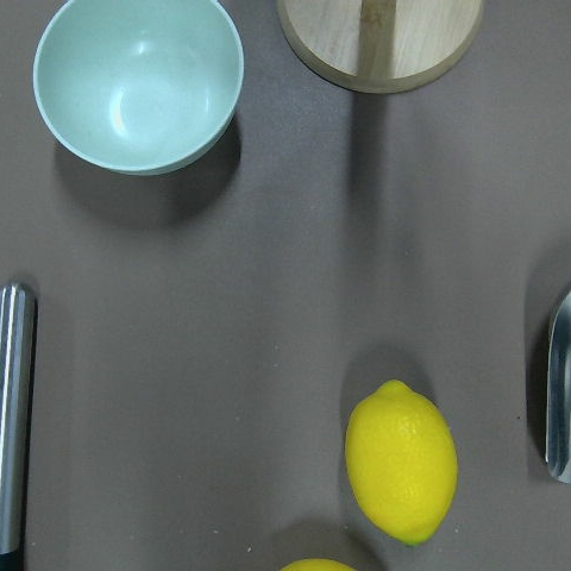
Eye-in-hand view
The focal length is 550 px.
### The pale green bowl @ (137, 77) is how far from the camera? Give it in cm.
Close to 40 cm.

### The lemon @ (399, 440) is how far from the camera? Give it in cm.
Close to 31 cm.

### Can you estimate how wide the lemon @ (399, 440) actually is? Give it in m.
It's about 0.06 m across.

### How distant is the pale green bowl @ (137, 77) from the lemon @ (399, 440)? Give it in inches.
That's roughly 12 in.

